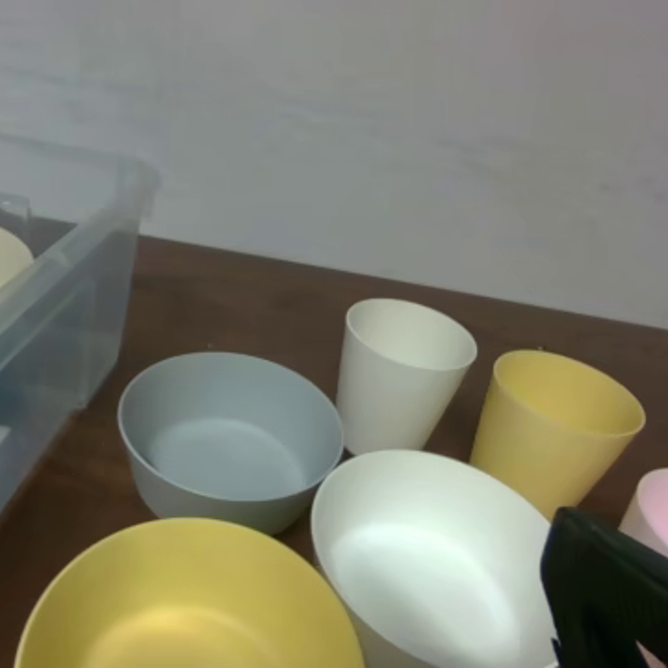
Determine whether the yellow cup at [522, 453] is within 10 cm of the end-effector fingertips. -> no
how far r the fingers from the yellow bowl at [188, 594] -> 18.7 cm
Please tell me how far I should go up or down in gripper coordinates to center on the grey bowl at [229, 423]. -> 14.0 cm down
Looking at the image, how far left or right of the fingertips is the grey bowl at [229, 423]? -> 1.3 cm left
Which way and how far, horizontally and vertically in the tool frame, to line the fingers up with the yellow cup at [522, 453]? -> 14.1 cm right, 11.6 cm down
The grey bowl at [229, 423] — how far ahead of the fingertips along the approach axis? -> 25.0 cm
